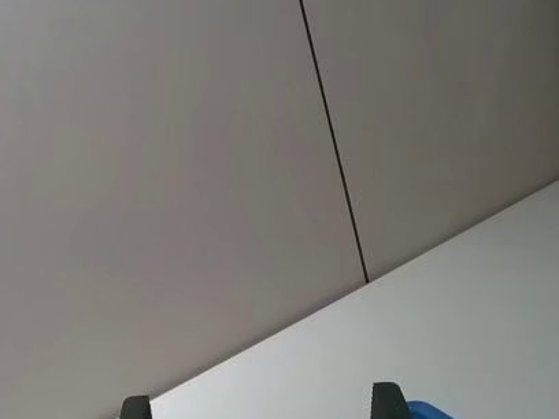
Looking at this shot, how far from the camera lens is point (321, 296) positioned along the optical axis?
2.099 ft

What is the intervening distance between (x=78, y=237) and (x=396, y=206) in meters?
0.383

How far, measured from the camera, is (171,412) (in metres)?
0.509

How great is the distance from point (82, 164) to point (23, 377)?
204mm

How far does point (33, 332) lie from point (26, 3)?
28.9 centimetres

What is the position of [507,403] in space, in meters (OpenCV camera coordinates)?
(0.176, 0.150, 0.428)

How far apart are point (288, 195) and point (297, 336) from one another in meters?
0.154

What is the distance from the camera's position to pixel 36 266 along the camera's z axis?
1.539 ft

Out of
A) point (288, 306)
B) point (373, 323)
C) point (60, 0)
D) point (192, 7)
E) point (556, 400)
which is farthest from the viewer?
point (288, 306)

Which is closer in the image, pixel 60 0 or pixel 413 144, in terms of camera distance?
pixel 60 0

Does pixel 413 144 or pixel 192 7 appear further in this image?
pixel 413 144

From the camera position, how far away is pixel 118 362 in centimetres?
52.1

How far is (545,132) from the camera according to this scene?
0.794m

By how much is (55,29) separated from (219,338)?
13.61 inches

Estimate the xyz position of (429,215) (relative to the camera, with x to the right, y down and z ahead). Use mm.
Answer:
(191, 8, 712)

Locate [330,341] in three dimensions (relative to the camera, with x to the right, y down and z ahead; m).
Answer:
(0.053, 0.138, 0.565)

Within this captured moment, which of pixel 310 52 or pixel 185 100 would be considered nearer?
pixel 185 100

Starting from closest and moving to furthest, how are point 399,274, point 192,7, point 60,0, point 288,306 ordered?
point 60,0
point 192,7
point 288,306
point 399,274

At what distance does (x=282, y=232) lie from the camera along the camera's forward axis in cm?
60.0

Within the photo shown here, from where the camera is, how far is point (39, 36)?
449 mm

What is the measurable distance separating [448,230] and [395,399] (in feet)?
1.934

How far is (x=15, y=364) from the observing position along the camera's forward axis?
0.469 metres

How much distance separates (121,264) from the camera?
1.673ft
